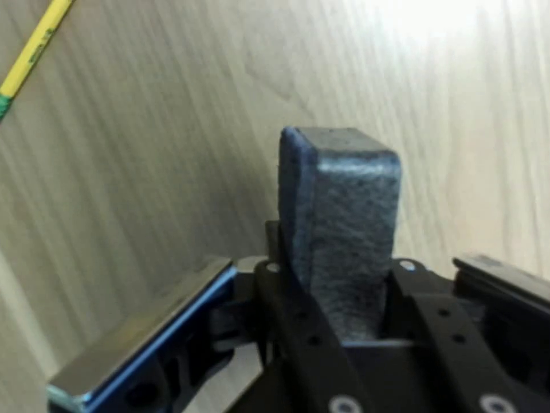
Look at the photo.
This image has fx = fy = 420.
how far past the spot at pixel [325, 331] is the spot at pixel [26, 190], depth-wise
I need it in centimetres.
13.5 cm

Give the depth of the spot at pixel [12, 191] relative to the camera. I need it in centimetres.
22.7 cm

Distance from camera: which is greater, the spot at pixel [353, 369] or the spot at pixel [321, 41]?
the spot at pixel [321, 41]

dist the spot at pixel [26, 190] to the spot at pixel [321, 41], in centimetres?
17.8 cm

